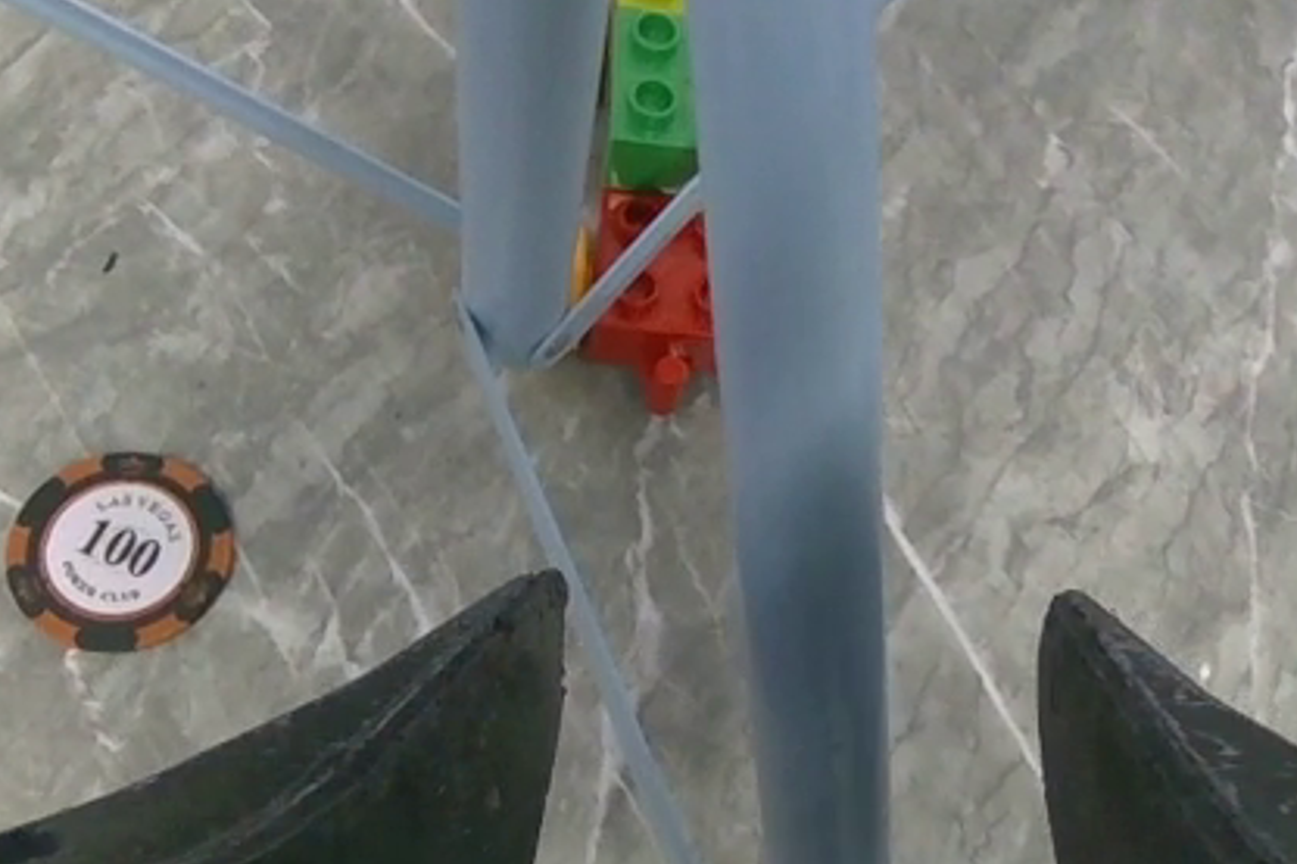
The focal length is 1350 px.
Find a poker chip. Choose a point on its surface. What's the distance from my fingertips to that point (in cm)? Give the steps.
Where the fingertips would meet: pixel (798, 613), depth ≈ 14.9 cm
Poker chip: pixel (116, 547), depth ≈ 25.9 cm
Forward = object depth − fingertip depth = 25.9 − 14.9 = 11.0 cm
Right of the fingertips ≈ -13.7 cm
Down from the fingertips ≈ 0.0 cm
Straight-line distance = √(forward² + right² + down²) = √(11.0² + (-13.7)² + 0.0²) = 17.6 cm
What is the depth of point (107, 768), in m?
0.248
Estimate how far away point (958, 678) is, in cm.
29.6
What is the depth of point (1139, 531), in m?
0.320
